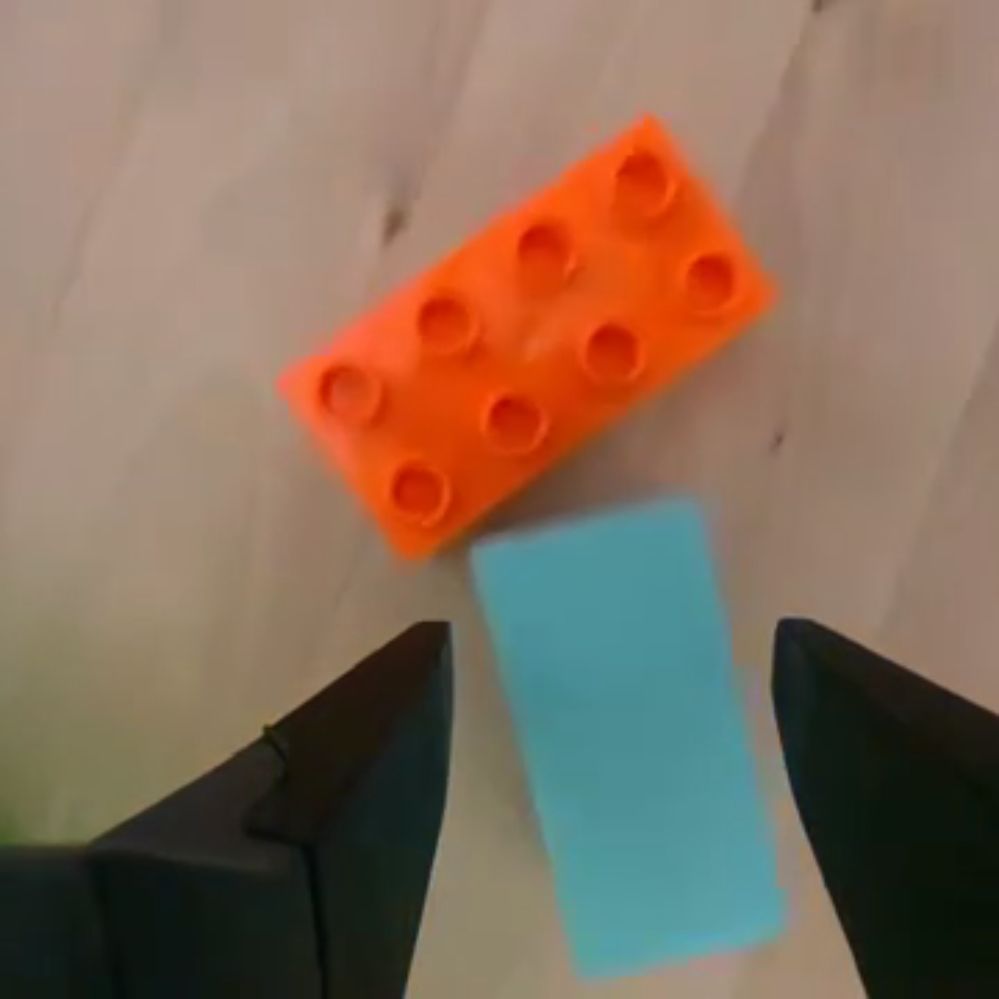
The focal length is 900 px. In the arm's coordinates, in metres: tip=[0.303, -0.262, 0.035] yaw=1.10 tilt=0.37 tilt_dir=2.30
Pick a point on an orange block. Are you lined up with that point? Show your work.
Orange block: at (531, 334)
Where the gripper would land: (577, 645)
Gap right in the image ≈ -0.007 m
Gap up in the image ≈ 0.042 m
Image right, in the arm's axes = (cos(yaw), sin(yaw)) = (cos(1.10), sin(1.10)) = (0.454, 0.891)
Image up, in the arm's axes = (-sin(yaw), cos(yaw)) = (-0.891, 0.454)
Move = gap right × image right + gap up × image up = -0.007 × (0.454, 0.891) + 0.042 × (-0.891, 0.454) = (-0.041, 0.013) m
Target = tip + move = (0.303, -0.262) + (-0.041, 0.013) = (0.262, -0.249) m
Distance to move = √((-0.041)² + 0.013²) = 0.043 m
Lined up (within 0.02 m)? 0.043 ≥ 0.02, so no
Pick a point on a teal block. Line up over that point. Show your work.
Teal block: at (622, 728)
Where the gripper would land: (577, 645)
Gap right in the image ≈ 0.006 m
Gap up in the image ≈ -0.012 m
Image right, in the arm's axes = (cos(yaw), sin(yaw)) = (cos(1.10), sin(1.10)) = (0.454, 0.891)
Image up, in the arm's axes = (-sin(yaw), cos(yaw)) = (-0.891, 0.454)
Move = gap right × image right + gap up × image up = 0.006 × (0.454, 0.891) + (-0.012) × (-0.891, 0.454) = (0.013, 0.000) m
Target = tip + move = (0.303, -0.262) + (0.013, 0.000) = (0.316, -0.262) m
Distance to move = √(0.013² + 0.000²) = 0.013 m
Lined up before the move (within 0.02 m)? 0.013 < 0.02, so yes
